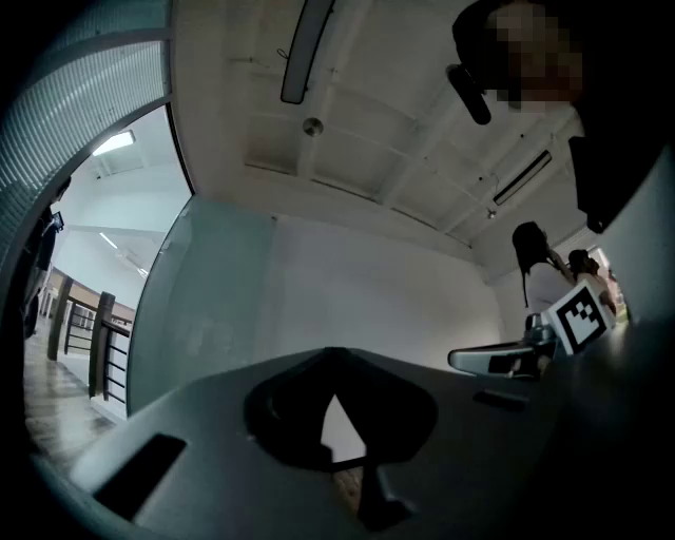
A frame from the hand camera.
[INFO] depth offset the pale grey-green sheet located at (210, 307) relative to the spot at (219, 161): -0.4 meters
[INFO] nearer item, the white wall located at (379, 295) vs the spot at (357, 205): the white wall located at (379, 295)
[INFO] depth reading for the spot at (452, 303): 2.1 meters
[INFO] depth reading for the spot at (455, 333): 1.9 meters
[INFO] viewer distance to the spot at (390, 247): 2.1 meters
